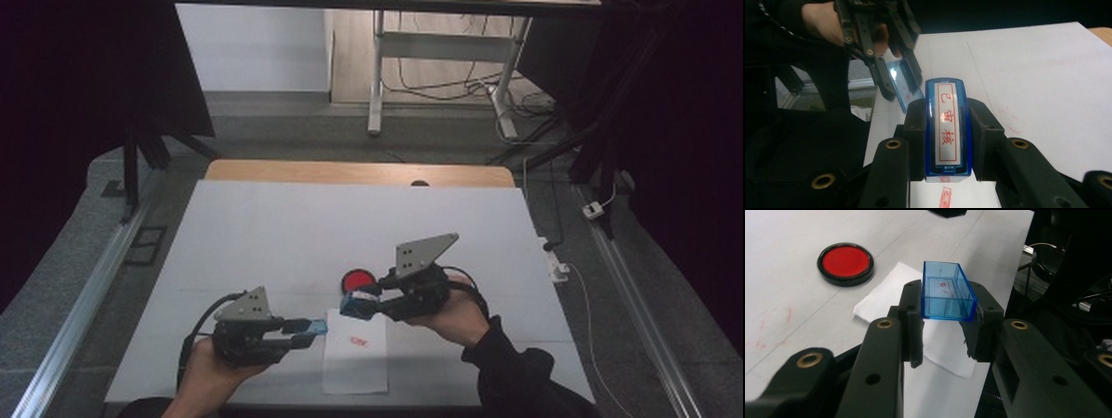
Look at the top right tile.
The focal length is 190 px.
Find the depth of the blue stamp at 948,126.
The depth is 87 mm.
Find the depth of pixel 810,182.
The depth is 54 mm.
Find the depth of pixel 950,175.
The depth is 83 mm.
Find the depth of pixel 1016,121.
The depth is 290 mm.
